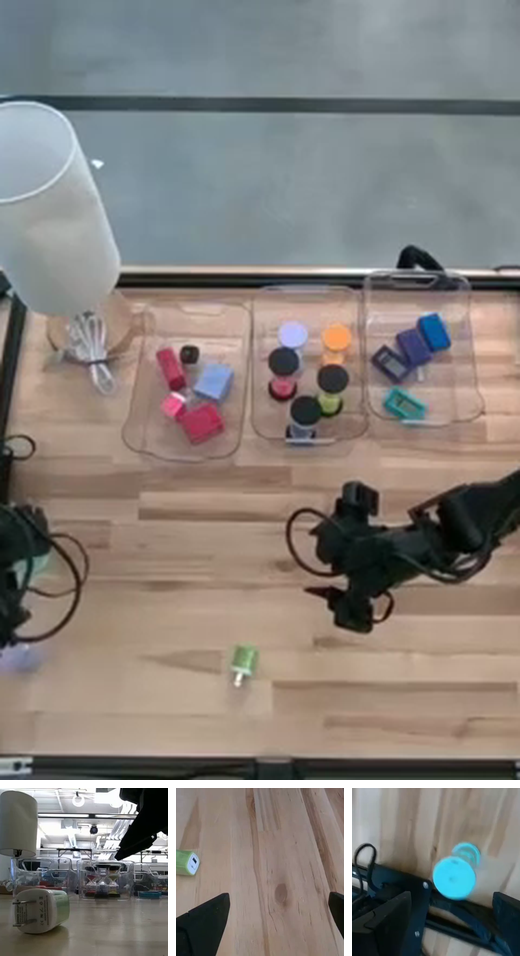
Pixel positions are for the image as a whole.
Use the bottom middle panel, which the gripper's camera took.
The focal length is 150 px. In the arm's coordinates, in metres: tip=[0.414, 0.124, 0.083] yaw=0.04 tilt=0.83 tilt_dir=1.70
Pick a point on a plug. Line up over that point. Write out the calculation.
Plug: at (180, 861)
Where the gripper would land: (283, 918)
Error right in the picture: about -0.128 m
Error up in the picture: about 0.066 m
Picture right, in the arm's axes = (cos(yaw), sin(yaw)) = (cos(0.04), sin(0.04)) = (0.999, 0.040)
Picture up, in the arm's axes = (-sin(yaw), cos(yaw)) = (-0.040, 0.999)
Move = error right * picture right + error up * picture up = -0.128 * (0.999, 0.040) + 0.066 * (-0.040, 0.999) = (-0.131, 0.061) m
Target = tip + move = (0.414, 0.124) + (-0.131, 0.061) = (0.283, 0.185) m
Length of the move = sqrt((-0.131)^2 + 0.061^2) = 0.145 m
Already lined up (within 0.02 m)? 0.145 >= 0.02, so no
